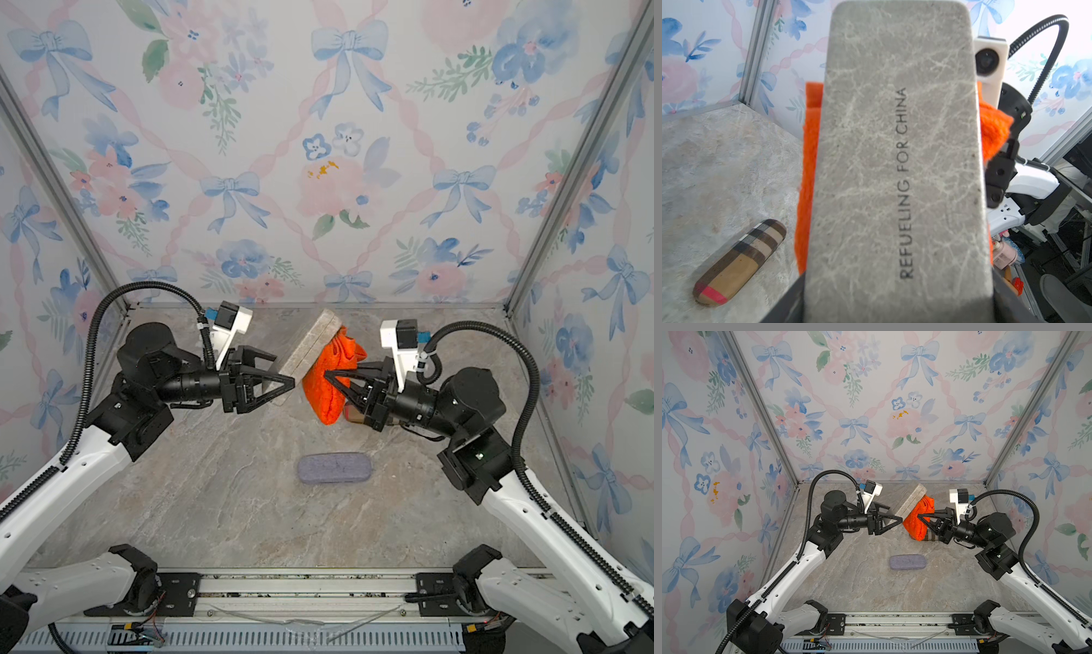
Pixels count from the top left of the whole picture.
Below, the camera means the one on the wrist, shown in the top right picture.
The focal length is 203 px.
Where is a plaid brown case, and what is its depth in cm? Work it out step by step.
Position in the image: (741, 261)
Edge pixels: (728, 250), (751, 276)
Size in the image = sqrt((751 - 728)^2 + (276 - 250)^2) = 35 px
True size ≈ 6.2 cm
Distance from the camera = focal length * true size / size in the image = 203 * 6.2 / 35 = 36.0 cm
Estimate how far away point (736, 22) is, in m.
0.60
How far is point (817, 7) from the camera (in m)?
0.64
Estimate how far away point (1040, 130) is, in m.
0.67
